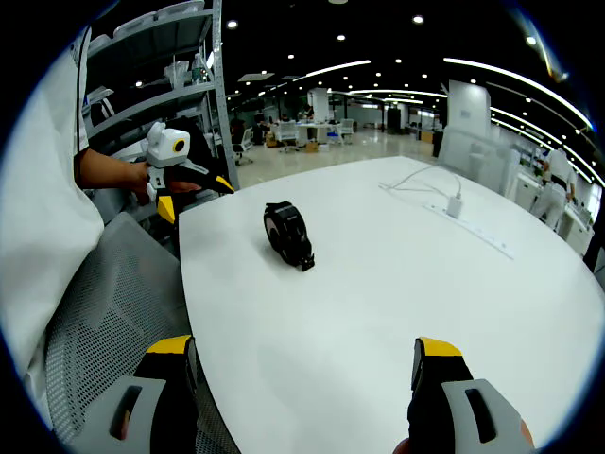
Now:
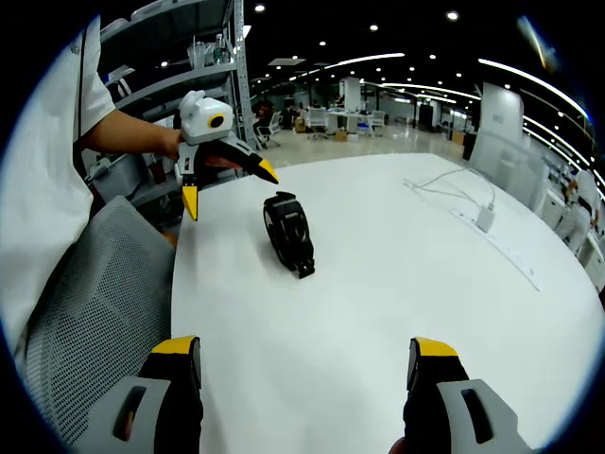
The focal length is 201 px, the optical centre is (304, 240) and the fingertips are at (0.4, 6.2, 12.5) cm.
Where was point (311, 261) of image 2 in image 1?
[311, 255]
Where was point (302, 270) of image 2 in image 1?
[304, 264]
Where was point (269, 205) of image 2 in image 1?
[272, 212]
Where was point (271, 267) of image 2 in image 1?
[276, 265]
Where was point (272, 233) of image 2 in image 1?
[275, 235]
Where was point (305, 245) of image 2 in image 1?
[304, 243]
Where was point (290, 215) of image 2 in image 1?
[291, 217]
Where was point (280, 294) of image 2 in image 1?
[288, 286]
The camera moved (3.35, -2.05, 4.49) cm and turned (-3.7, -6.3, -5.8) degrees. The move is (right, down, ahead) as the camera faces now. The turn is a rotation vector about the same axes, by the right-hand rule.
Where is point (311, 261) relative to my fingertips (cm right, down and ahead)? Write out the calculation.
In image 1: (311, 255)
Lens distortion: small
Corrected for the turn = (311, 255) rotated by (3.7, 6.3, 5.8) degrees = (332, 244)
Shift in x = 332 - 311 = 21 px
Pixels from centre = 332 - 304 = 28 px
Depth = (focal length · move right - pixels from centre · move ahead) / shift = (201 · 3.35 - 28 · 4.49) / 21 = (673.35 - 125.72) / 21 = 547.63 / 21 = 26.1 cm
Right of the camera = (x - centre x) · depth / focal length = (311 - 304) · 26.1 / 201 = 0.9 cm
Down from the camera = (y - centre y) · depth / focal length = (261 - 240) · 26.1 / 201 = 2.7 cm
From the fingertips = (right, down, depth) - fingertips = (0.9, 2.7, 26.1) - (0.4, 6.2, 12.5) = (0.5, -3.5, 13.6) cm
Would closing now pinch that exact spot? no
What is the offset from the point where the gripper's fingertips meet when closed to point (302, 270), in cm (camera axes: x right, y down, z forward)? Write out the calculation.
In image 1: (304, 264)
Lens distortion: small
Corrected for the turn = (304, 264) rotated by (3.7, 6.3, 5.8) degrees = (324, 252)
Shift in x = 324 - 302 = 22 px
Pixels from centre = 324 - 304 = 20 px
Depth = (focal length · move right - pixels from centre · move ahead) / shift = (201 · 3.35 - 20 · 4.49) / 22 = (673.35 - 89.8) / 22 = 583.55 / 22 = 26.5 cm
Right of the camera = (x - centre x) · depth / focal length = (302 - 304) · 26.5 / 201 = -0.3 cm
Down from the camera = (y - centre y) · depth / focal length = (270 - 240) · 26.5 / 201 = 4.0 cm
From the fingertips = (right, down, depth) - fingertips = (-0.3, 4.0, 26.5) - (0.4, 6.2, 12.5) = (-0.7, -2.2, 14.0) cm
Would closing now pinch that exact spot? no
